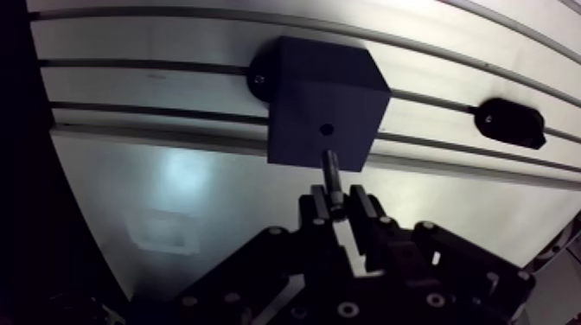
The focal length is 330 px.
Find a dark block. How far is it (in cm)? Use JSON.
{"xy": [334, 92], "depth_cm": 20.8}
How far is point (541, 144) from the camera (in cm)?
27.2
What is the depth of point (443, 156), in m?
0.338
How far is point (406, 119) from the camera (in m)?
0.305
